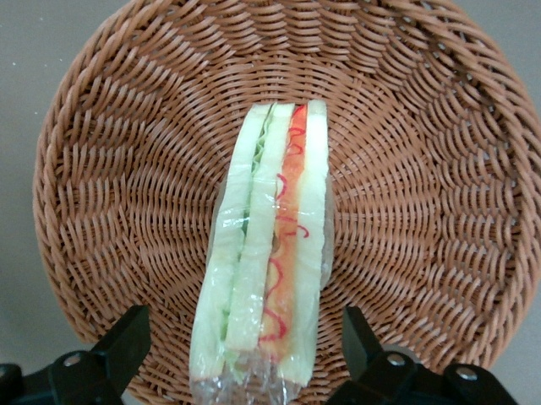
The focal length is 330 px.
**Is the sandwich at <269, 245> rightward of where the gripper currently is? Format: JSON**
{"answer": true}

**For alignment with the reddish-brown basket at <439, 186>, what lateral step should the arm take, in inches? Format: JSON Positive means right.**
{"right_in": 5}

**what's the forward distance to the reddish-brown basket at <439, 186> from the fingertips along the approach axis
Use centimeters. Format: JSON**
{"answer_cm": 6}

